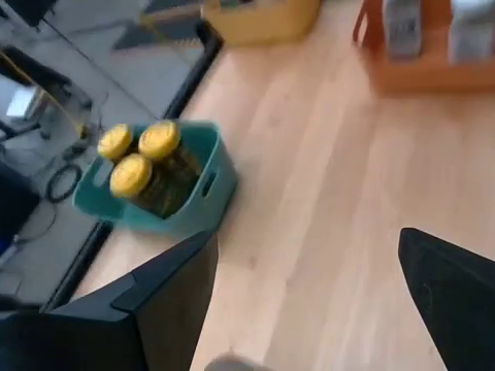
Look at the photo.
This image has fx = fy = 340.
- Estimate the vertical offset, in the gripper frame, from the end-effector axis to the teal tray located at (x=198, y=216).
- It's 10.6 cm down in the gripper's frame.
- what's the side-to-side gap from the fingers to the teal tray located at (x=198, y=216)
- Looks like 9.6 cm left.
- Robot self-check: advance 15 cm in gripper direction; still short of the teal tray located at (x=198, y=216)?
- yep
